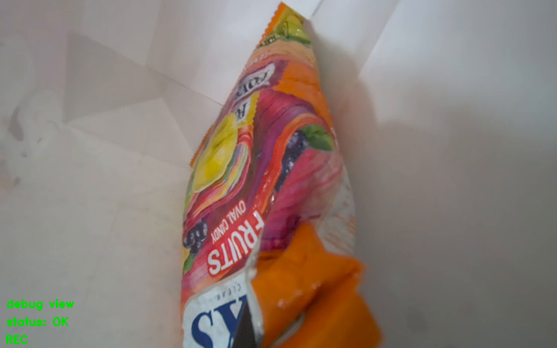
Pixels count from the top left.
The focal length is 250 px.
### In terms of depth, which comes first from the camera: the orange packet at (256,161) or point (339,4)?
orange packet at (256,161)

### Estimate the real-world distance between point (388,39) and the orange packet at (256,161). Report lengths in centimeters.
7.1

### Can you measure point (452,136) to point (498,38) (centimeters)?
3.0

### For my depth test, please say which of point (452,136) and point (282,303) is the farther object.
point (452,136)

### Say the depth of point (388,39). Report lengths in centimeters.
10.5

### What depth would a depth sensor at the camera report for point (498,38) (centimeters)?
8.3

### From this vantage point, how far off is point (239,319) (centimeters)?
8.5

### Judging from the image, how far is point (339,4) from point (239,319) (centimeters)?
13.3

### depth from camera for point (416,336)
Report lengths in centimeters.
10.1

